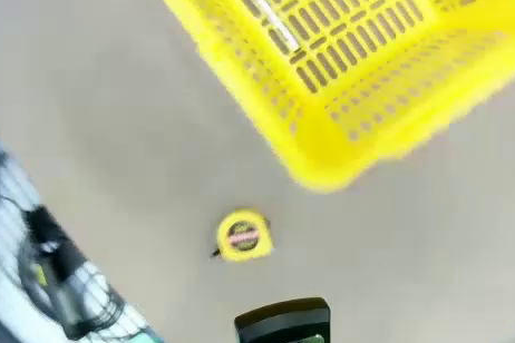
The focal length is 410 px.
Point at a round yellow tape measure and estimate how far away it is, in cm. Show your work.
Pixel: (243, 229)
Edges: (216, 235), (270, 235)
Span in pixels = 270 - 216 = 54 px
Physical span ≈ 6.4 cm
Distance = focal length · physical span / span in pixels = 410 · 6.4 / 54 = 48.6 cm
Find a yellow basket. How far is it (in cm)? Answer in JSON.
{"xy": [409, 33], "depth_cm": 41.8}
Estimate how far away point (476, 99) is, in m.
0.268
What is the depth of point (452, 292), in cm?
54.4
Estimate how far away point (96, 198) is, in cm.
46.9
